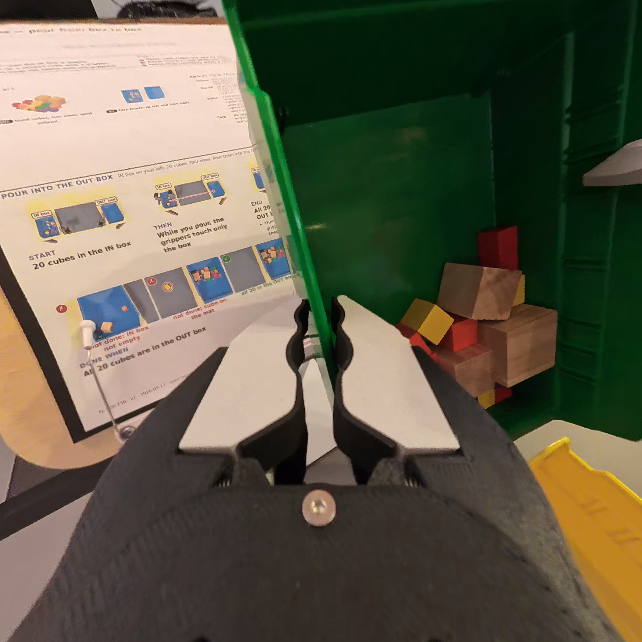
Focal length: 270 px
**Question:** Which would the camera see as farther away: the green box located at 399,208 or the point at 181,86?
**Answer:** the point at 181,86

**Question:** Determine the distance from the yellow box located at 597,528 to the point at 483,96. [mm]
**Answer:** 381 mm

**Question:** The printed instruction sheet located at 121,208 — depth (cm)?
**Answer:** 22.7 cm

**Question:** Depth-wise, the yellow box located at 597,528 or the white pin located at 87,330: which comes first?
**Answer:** the white pin

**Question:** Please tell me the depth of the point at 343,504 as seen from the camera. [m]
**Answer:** 0.050 m

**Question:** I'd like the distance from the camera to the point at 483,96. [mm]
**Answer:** 198 mm

